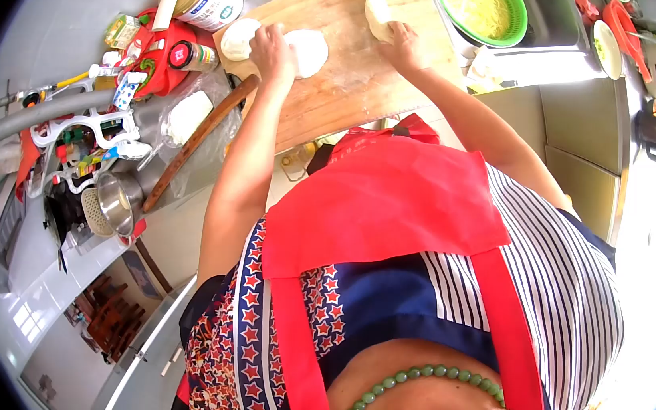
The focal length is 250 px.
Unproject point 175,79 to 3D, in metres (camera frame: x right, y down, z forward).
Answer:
(-0.379, -0.302, 0.460)

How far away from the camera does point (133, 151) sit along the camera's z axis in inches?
21.63

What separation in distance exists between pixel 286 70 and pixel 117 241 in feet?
8.37

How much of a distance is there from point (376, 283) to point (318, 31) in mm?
487

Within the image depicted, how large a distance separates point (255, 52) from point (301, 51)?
9.5 cm

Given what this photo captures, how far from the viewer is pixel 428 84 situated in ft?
1.14

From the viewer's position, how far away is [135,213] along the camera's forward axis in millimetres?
623

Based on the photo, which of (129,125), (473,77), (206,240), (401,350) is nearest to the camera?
(401,350)

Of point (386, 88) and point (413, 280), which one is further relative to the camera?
point (386, 88)

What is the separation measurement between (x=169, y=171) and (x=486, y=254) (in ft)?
2.39

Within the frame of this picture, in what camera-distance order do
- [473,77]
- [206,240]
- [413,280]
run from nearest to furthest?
[413,280] → [206,240] → [473,77]

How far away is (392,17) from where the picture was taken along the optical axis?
375 millimetres

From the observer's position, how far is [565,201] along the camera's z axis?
178mm

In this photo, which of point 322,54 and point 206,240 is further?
point 322,54

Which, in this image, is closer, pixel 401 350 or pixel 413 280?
pixel 401 350

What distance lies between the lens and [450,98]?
325mm

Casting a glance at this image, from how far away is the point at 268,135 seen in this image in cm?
35.1

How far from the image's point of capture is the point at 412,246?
0.533ft

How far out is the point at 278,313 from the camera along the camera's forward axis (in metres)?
0.16

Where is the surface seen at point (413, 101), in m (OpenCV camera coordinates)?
(0.181, -0.222, 0.468)

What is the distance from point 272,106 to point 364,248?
0.29 meters

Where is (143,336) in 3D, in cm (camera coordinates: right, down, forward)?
(-146.3, 102.0, 130.8)

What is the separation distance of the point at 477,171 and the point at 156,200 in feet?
2.73
